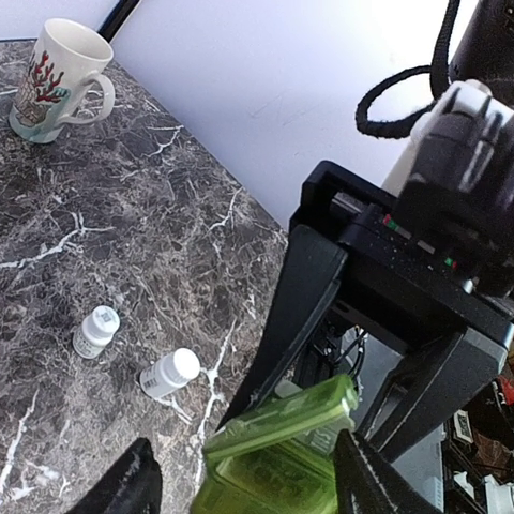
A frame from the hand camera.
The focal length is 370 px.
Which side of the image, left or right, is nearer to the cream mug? left
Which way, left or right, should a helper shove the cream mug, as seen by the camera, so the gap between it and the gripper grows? left
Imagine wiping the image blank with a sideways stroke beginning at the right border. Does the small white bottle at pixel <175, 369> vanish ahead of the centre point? no
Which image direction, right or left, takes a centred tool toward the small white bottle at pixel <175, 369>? left
